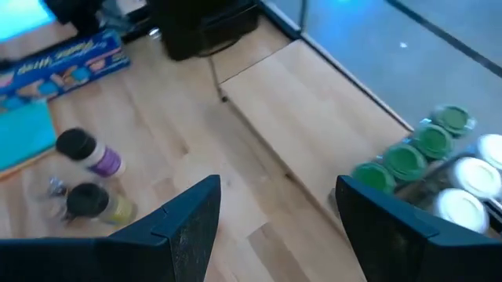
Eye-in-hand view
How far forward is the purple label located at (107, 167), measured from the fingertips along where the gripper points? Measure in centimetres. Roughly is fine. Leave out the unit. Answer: 26
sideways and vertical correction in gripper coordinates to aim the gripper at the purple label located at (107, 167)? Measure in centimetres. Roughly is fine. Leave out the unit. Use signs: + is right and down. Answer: [-25, 12]
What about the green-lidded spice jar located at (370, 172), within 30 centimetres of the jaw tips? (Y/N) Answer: Y
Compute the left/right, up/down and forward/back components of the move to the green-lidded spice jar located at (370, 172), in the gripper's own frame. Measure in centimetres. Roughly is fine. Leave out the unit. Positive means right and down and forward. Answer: [11, 7, 15]
